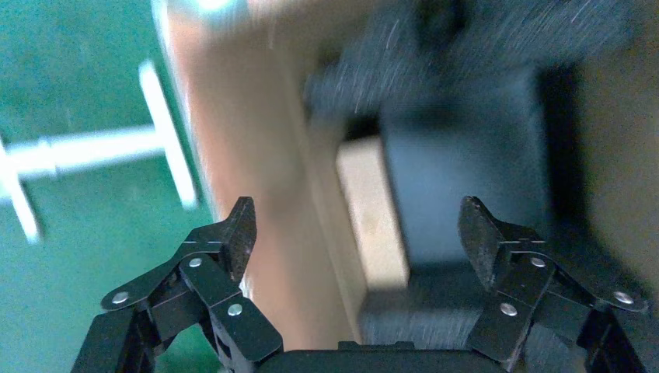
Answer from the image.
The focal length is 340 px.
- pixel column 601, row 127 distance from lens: 34.5 centimetres
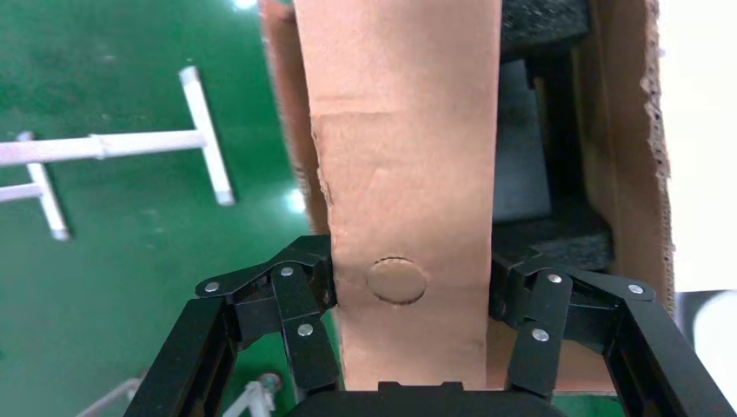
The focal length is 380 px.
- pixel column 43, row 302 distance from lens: 198.1 centimetres
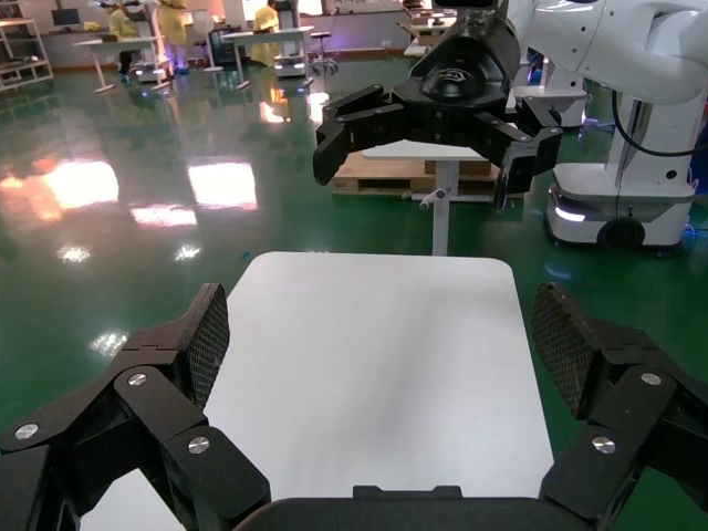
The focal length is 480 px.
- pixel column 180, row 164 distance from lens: 316.1 centimetres
